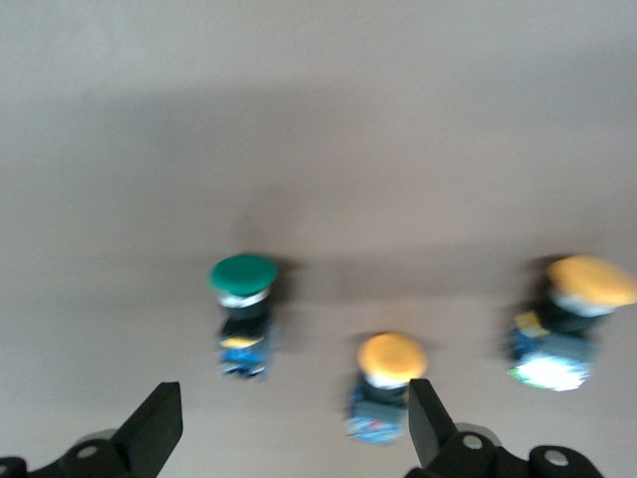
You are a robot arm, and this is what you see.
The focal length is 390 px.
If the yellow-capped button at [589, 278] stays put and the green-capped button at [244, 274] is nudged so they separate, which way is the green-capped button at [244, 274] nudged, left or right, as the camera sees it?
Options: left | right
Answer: left
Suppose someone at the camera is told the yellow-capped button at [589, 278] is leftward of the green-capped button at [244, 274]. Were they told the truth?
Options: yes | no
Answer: no
